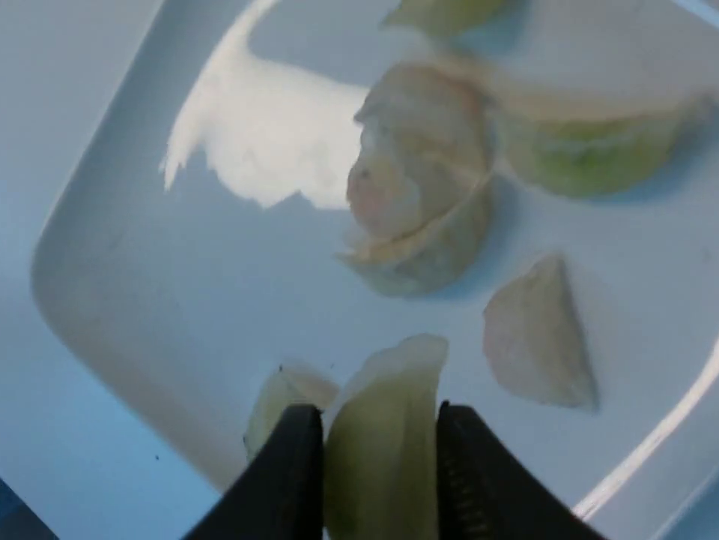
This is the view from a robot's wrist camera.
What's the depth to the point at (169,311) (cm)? 27.0 cm
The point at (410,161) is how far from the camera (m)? 0.226 m
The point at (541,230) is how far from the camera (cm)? 21.5 cm
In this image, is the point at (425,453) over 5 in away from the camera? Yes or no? no
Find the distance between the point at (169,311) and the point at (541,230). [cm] 14.7 cm
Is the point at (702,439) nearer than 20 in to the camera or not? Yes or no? yes
